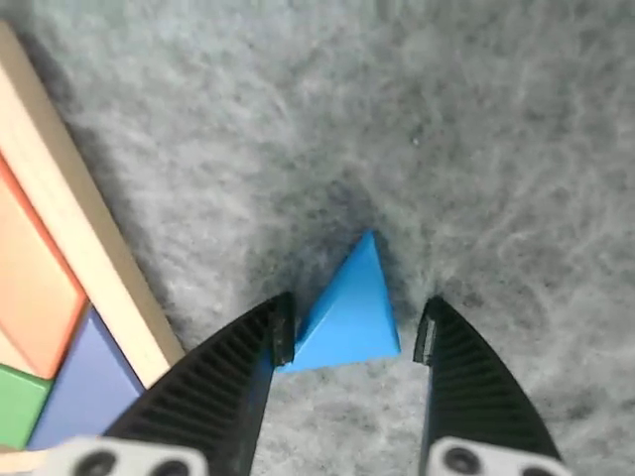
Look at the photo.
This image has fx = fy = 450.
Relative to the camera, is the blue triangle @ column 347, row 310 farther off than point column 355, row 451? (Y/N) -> N.
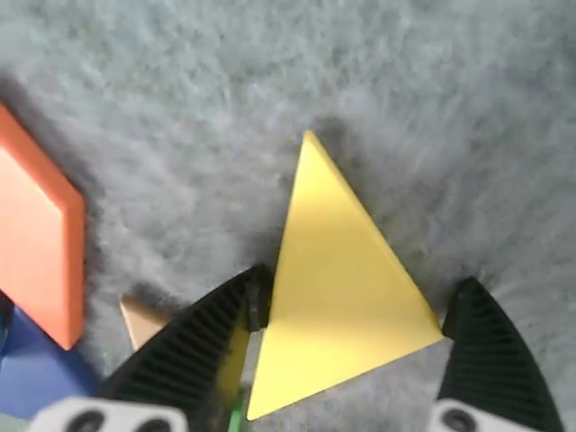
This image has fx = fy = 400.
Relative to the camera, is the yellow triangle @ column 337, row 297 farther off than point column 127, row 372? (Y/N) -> Y.
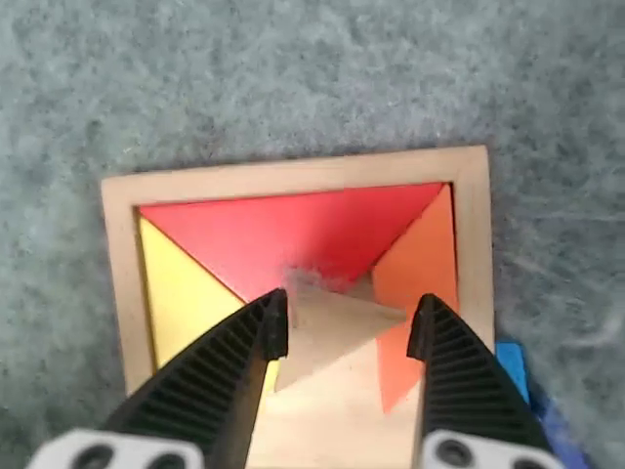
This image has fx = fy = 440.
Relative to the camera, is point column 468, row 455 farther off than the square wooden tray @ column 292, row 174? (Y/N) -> N.
